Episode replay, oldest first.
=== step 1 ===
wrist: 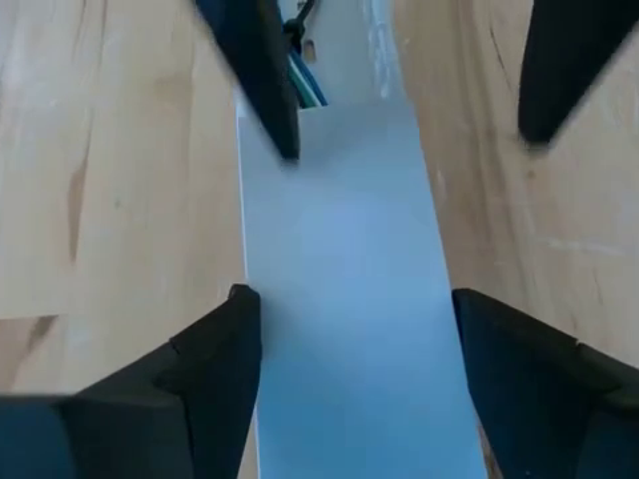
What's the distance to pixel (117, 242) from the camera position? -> 16.4 centimeters
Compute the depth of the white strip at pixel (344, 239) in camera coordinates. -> 10.7 centimeters
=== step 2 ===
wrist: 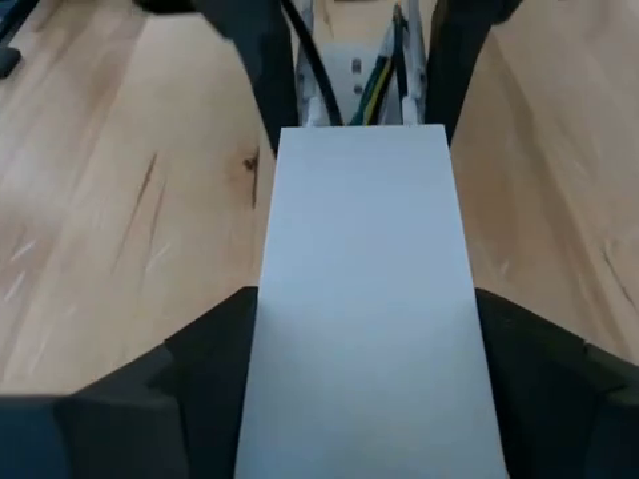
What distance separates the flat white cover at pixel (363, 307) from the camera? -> 9.5 centimeters
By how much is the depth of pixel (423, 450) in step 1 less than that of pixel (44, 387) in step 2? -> 5.5 centimeters
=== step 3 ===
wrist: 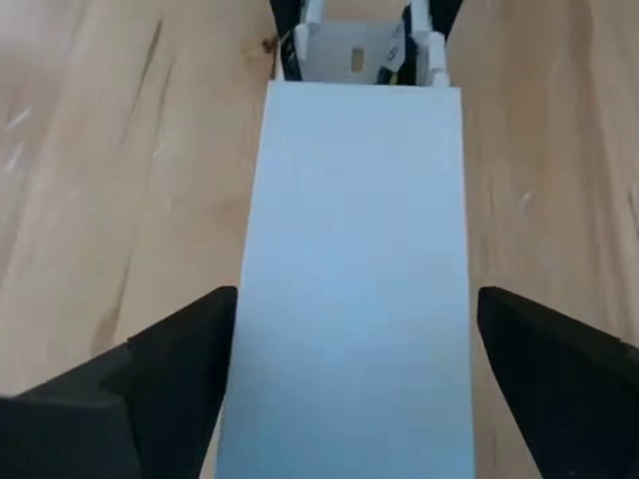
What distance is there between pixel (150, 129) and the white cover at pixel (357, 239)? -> 11.1 centimeters
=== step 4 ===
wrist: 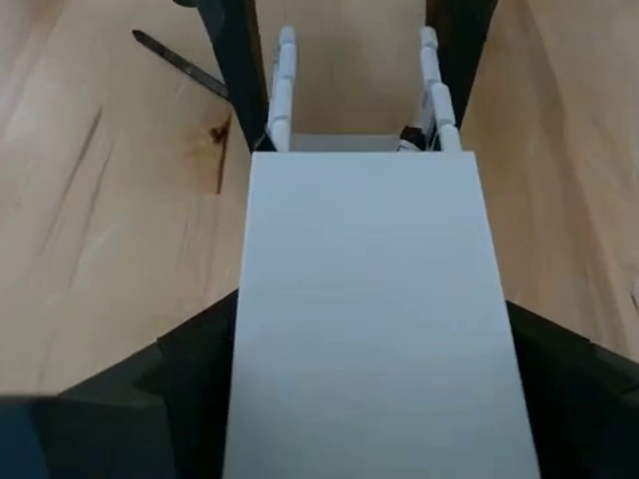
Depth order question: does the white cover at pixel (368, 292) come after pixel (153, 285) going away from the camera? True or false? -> false
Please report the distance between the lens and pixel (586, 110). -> 16.7 centimeters
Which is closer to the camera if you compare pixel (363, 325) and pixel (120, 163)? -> pixel (363, 325)
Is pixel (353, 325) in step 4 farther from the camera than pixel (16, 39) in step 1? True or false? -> false
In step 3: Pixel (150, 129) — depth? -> 16.8 centimeters
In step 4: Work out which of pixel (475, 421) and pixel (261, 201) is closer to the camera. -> pixel (475, 421)
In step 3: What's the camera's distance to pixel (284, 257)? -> 9.6 centimeters
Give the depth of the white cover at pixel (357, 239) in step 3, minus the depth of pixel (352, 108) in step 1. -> -2.3 centimeters
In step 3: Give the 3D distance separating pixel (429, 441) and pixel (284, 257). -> 4.8 centimeters
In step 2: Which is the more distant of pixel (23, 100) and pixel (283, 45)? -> pixel (23, 100)
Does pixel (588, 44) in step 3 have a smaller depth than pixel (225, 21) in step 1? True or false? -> false
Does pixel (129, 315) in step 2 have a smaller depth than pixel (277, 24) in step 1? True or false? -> false
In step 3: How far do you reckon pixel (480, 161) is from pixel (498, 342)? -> 8.3 centimeters
